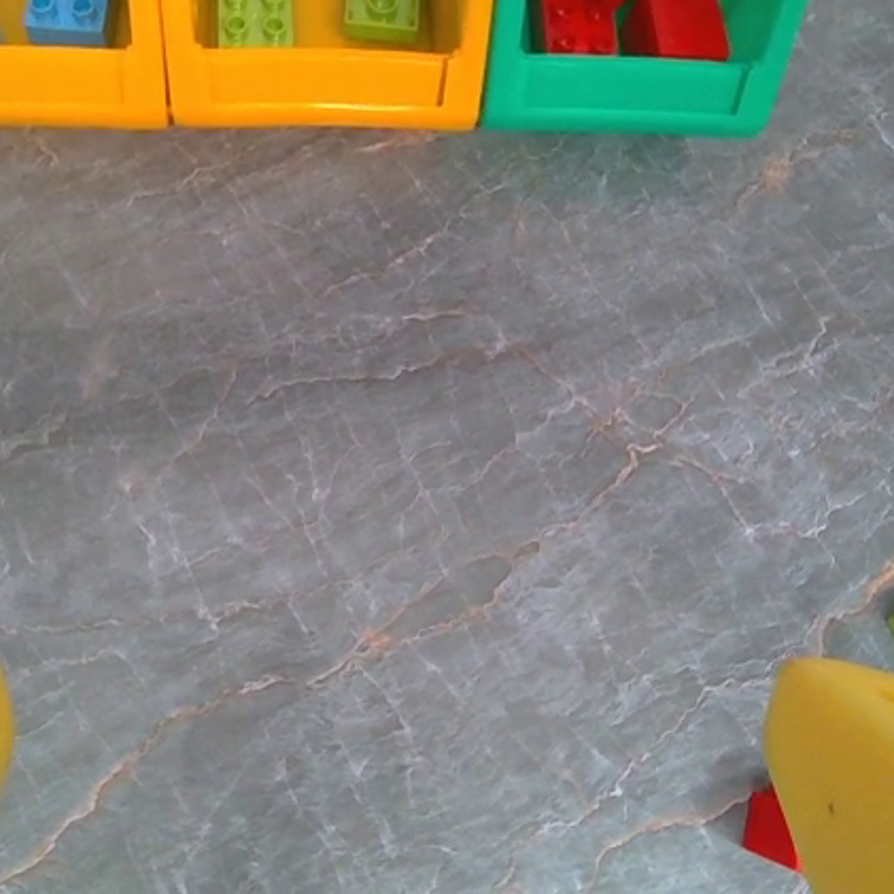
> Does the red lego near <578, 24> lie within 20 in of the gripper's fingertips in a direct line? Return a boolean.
true
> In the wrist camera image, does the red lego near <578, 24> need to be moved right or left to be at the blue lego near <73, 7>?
left
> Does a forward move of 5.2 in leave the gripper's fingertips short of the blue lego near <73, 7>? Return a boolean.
true
